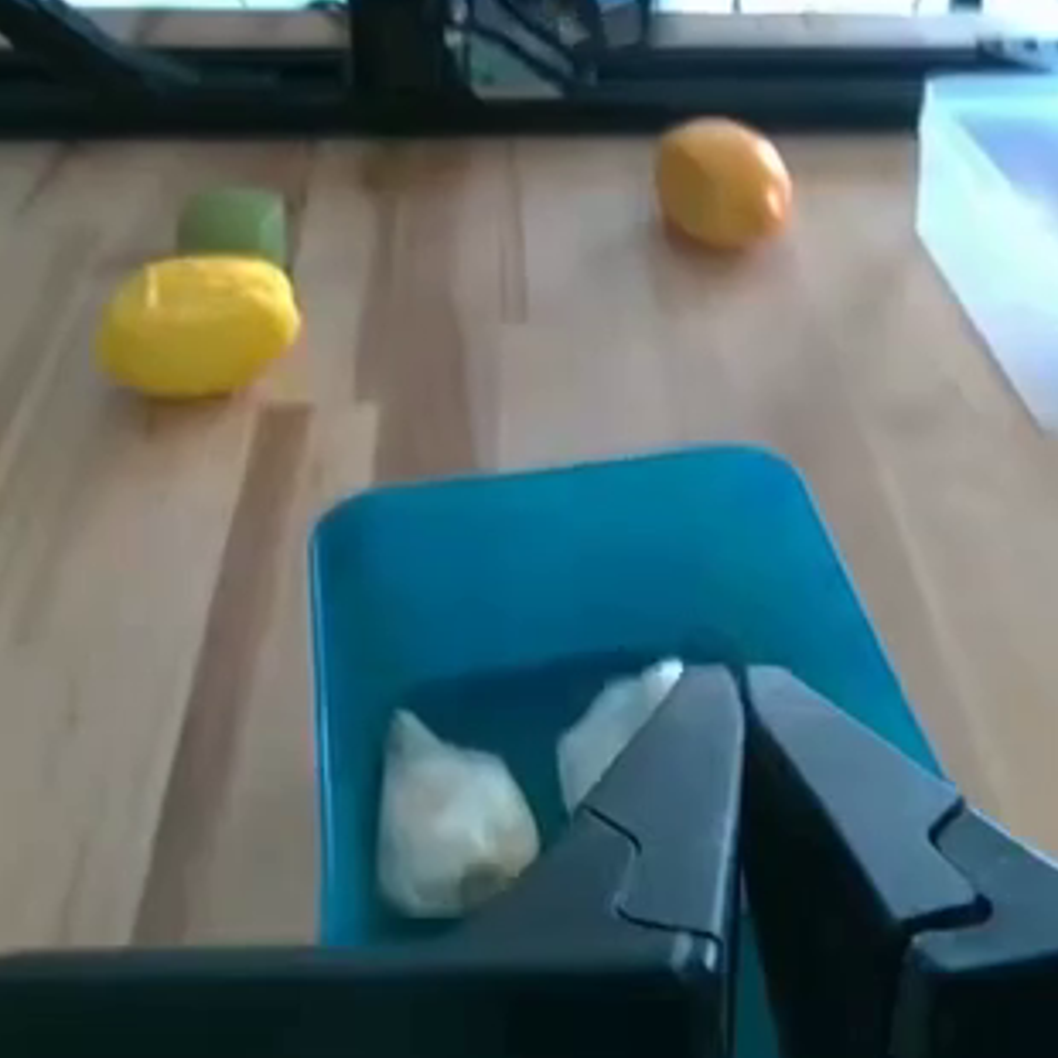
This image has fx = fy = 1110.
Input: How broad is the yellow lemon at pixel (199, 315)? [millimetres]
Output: 66
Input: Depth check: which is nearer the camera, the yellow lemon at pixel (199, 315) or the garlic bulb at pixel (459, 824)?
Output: garlic bulb
